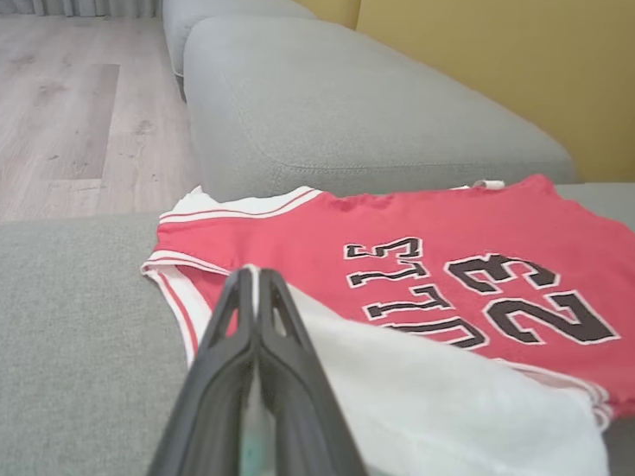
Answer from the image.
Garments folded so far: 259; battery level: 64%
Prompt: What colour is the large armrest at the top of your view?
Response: The armrest is grey.

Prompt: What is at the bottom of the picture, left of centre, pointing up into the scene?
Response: Your gripper's fingers

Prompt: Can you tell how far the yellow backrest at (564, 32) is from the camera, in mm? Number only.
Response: 811

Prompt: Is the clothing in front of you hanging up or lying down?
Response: It is lying down on the grey seat.

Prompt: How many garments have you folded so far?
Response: 259 garments

